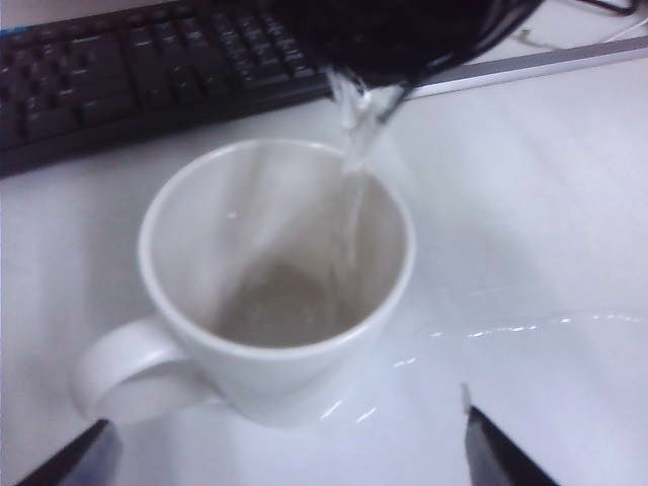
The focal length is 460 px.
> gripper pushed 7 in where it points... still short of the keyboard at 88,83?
yes
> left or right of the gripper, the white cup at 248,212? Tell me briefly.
Left!
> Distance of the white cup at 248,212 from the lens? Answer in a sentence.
I'd estimate 7.3 in.
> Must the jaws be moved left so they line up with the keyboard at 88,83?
yes
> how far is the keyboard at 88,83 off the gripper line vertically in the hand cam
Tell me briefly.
Should be 0.9 in up.
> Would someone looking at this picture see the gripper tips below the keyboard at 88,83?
Yes.
